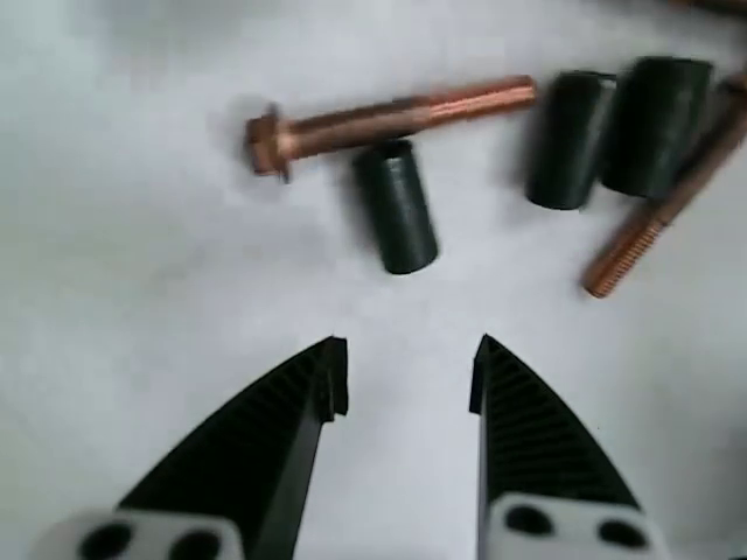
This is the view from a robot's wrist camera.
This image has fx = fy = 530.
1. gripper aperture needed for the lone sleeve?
17 mm.
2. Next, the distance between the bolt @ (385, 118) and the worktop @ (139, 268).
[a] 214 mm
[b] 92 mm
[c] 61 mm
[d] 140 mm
b
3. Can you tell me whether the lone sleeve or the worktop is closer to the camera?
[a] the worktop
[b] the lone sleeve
b
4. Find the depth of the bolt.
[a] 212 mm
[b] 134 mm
b
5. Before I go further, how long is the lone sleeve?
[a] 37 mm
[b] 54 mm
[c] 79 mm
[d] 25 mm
a
